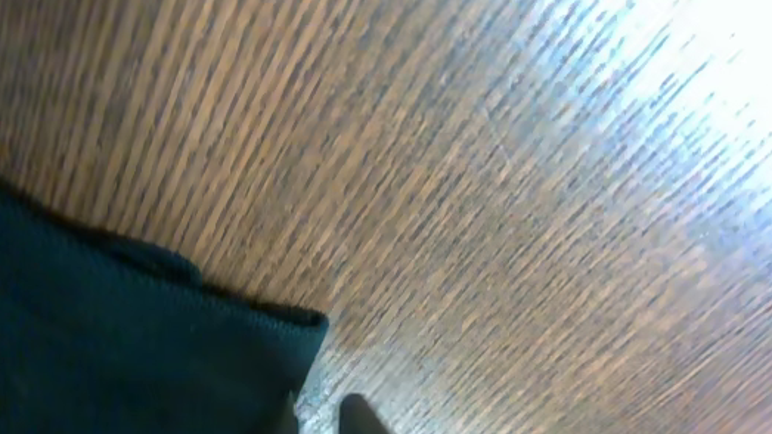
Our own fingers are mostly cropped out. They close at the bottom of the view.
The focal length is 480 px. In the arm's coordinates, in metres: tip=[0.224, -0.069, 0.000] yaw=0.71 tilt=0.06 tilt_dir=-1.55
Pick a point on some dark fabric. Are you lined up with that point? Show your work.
Dark fabric: at (65, 381)
Spot straight below the gripper: (317, 375)
Gap right in the picture: about -0.057 m
Gap up in the picture: about -0.003 m
Picture right, in the arm's axes = (cos(yaw), sin(yaw)) = (cos(0.71), sin(0.71)) = (0.758, 0.652)
Picture up, in the arm's axes = (-sin(yaw), cos(yaw)) = (-0.652, 0.758)
Move = gap right * picture right + gap up * picture up = -0.057 * (0.758, 0.652) + (-0.003) * (-0.652, 0.758) = (-0.041, -0.039) m
Goal = tip + move = (0.224, -0.069) + (-0.041, -0.039) = (0.183, -0.108) m
Distance to move = sqrt((-0.041)^2 + (-0.039)^2) = 0.057 m
Lined up (within 0.02 m)? 0.057 >= 0.02, so no
